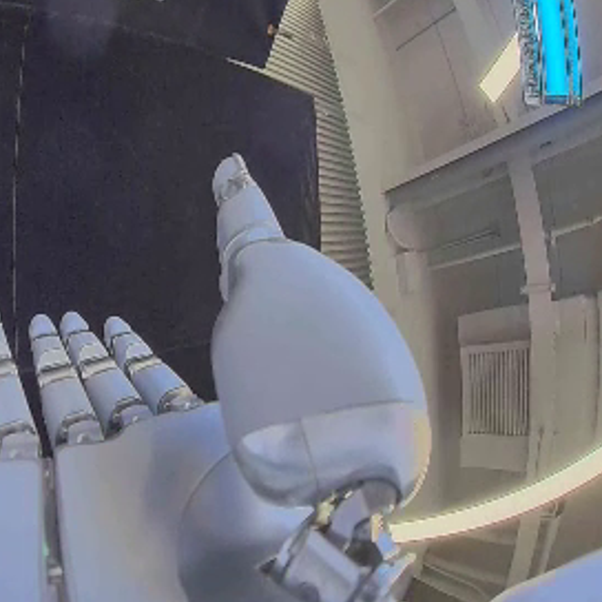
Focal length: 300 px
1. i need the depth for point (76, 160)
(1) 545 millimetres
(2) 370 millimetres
1
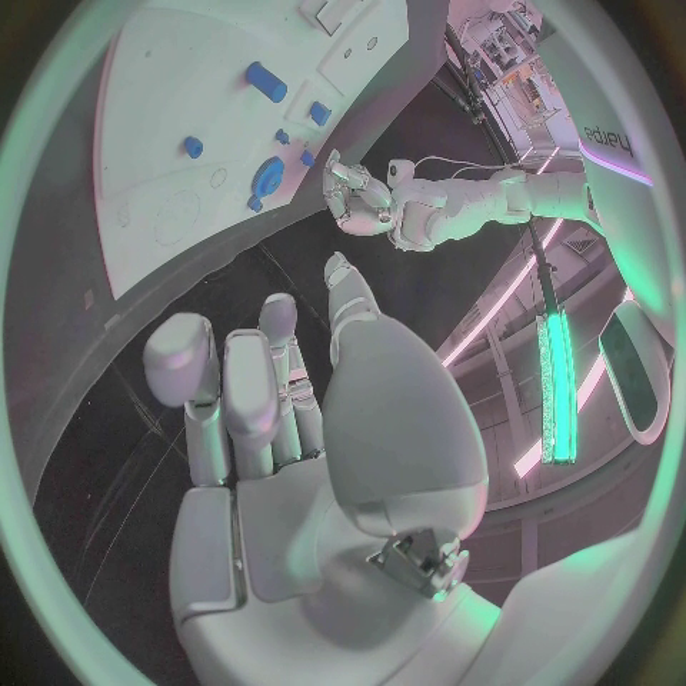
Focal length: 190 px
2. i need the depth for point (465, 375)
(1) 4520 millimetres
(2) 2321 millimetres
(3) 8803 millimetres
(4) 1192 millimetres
2
